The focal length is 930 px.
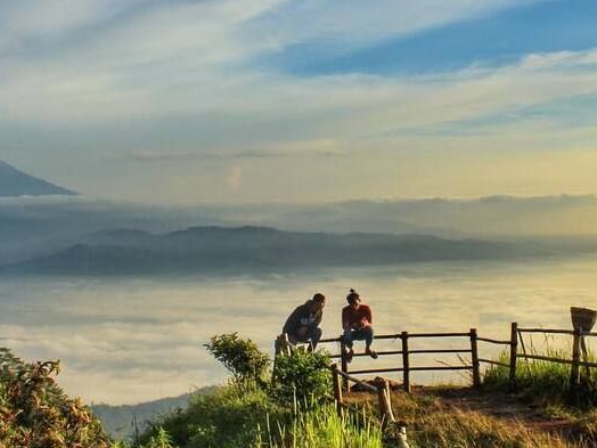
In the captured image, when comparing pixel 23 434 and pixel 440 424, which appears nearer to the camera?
pixel 23 434

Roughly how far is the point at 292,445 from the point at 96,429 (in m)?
5.43

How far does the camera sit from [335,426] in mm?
12815

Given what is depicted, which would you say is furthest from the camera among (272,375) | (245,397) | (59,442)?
(245,397)

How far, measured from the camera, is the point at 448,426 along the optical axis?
1528 centimetres

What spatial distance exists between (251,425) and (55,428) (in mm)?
8588

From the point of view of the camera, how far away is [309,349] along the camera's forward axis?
59.5ft

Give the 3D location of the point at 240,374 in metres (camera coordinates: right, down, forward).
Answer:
(-1.35, 3.54, 21.82)

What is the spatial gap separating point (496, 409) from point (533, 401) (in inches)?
32.0

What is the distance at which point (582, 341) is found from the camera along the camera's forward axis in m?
18.3

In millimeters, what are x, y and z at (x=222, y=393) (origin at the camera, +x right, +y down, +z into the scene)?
(-1753, 3932, 21498)

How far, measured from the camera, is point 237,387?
2150 cm

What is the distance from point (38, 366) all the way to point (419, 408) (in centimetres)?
1085

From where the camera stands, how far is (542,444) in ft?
44.7

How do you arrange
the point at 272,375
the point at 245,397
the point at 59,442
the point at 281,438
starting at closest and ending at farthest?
the point at 59,442
the point at 281,438
the point at 272,375
the point at 245,397

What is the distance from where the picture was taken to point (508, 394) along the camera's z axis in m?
19.6

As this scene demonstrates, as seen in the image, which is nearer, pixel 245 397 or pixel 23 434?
pixel 23 434

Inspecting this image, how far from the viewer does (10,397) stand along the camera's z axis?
794 centimetres

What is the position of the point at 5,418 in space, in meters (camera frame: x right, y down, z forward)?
(-2.43, 1.61, 7.69)

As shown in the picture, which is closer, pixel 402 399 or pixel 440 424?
pixel 440 424

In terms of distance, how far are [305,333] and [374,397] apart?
2.73m

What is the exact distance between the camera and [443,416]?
1618 cm

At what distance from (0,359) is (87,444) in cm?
3851
